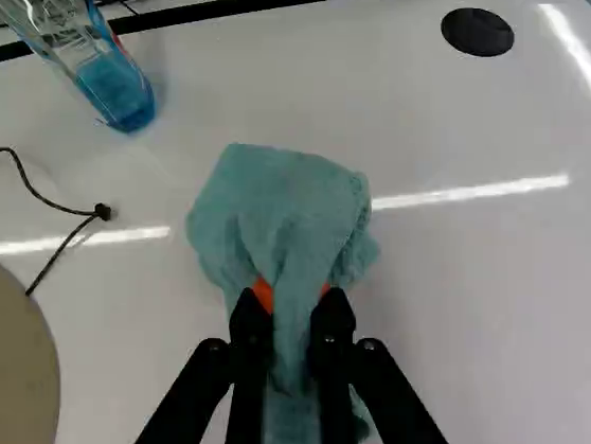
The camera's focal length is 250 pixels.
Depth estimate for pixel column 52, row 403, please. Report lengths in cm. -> It's roughly 18.6 centimeters from the lens.
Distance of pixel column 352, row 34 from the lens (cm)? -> Pixel column 352, row 34 sits about 33.9 centimeters away.
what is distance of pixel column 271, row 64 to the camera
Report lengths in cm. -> Maybe 32.4 centimeters.
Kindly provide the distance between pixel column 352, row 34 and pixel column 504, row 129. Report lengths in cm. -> About 21.5 centimeters, straight-line.
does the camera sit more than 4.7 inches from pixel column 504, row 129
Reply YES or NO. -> YES
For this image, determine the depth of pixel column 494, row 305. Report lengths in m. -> 0.214 meters, roughly.
